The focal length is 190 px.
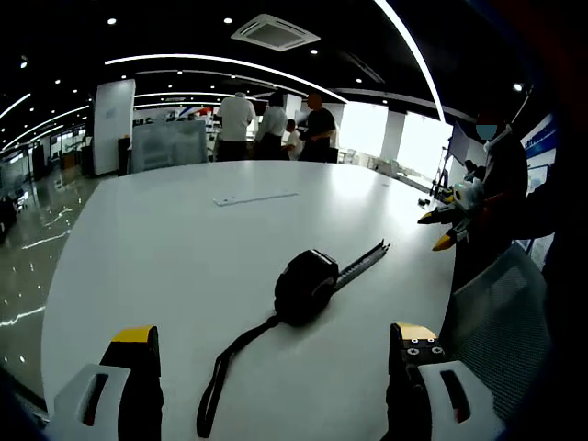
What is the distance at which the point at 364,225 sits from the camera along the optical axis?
529 millimetres

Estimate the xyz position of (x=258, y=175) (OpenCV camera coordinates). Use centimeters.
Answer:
(-11.6, -25.3, 83.3)

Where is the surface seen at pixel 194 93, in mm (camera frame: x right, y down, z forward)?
(-3202, -4949, 5019)

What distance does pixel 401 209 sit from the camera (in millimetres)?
742

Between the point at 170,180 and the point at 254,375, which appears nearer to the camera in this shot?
the point at 254,375

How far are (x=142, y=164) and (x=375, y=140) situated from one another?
6.69m

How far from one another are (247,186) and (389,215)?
530 millimetres

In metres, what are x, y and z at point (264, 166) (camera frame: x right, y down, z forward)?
(-0.113, -0.362, 1.017)

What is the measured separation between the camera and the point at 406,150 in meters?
4.87

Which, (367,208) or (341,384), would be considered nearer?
(341,384)

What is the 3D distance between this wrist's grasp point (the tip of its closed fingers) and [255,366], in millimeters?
114

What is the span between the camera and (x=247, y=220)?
1.513 feet

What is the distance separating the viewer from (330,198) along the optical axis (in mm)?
687

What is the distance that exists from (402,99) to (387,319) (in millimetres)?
6885

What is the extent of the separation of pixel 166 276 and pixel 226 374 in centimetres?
18.5

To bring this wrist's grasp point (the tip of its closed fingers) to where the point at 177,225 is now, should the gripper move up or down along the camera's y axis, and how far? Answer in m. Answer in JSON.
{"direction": "up", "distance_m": 0.076}

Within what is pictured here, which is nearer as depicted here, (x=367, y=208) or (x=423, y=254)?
(x=423, y=254)

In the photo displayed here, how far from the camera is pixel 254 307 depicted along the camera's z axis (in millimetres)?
250

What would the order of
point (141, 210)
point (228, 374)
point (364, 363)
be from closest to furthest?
point (228, 374) → point (364, 363) → point (141, 210)

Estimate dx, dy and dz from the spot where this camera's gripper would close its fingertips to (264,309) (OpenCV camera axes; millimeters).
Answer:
(-32, 45, 134)

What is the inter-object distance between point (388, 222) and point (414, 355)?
0.59 m

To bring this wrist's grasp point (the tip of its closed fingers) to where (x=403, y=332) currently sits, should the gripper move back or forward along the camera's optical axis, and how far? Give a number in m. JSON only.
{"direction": "back", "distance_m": 0.027}

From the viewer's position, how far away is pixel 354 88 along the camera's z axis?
4.72 meters

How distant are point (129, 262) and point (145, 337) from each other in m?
0.29

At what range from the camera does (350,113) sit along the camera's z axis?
5987 mm

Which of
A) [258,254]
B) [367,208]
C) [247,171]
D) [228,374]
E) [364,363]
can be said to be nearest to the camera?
[228,374]

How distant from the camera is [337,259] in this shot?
1.213ft
